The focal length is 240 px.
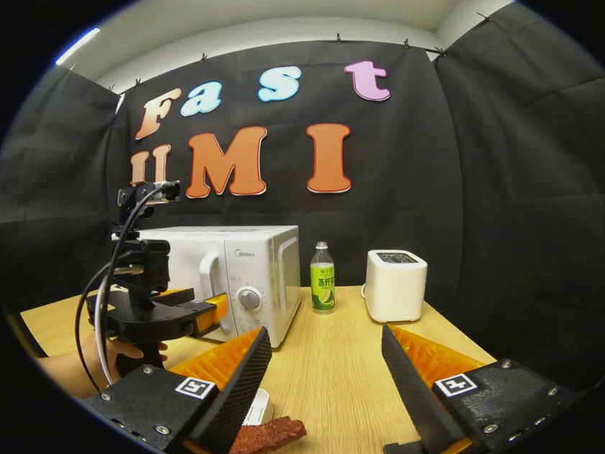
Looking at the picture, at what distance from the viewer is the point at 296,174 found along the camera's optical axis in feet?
2.512

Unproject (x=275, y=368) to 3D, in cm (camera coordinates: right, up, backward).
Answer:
(-5.2, -26.9, -31.0)

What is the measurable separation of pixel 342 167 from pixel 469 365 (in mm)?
749

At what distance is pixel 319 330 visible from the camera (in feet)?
1.462

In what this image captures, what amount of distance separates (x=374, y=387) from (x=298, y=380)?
117mm

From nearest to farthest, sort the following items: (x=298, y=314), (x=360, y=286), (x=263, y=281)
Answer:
(x=263, y=281)
(x=298, y=314)
(x=360, y=286)

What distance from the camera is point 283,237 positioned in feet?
1.448

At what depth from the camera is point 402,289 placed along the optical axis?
0.415 meters

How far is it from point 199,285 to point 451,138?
972 mm

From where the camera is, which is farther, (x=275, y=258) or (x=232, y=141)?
(x=232, y=141)

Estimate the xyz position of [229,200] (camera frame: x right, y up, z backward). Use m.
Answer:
(-0.269, 0.111, -0.798)

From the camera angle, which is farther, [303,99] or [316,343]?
[303,99]

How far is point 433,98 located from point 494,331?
106.4 cm

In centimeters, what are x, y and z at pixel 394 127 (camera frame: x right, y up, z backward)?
(33.0, 41.9, -71.3)

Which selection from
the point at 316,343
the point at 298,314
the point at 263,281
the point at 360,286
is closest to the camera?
the point at 263,281

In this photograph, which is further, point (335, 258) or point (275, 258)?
point (335, 258)

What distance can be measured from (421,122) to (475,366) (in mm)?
906

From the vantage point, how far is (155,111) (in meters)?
0.781

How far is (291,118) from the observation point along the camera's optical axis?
75.4cm

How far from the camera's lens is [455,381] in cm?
5.5

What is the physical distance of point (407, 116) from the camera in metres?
0.702

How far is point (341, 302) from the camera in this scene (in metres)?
0.599

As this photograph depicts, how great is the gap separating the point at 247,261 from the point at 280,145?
0.570m
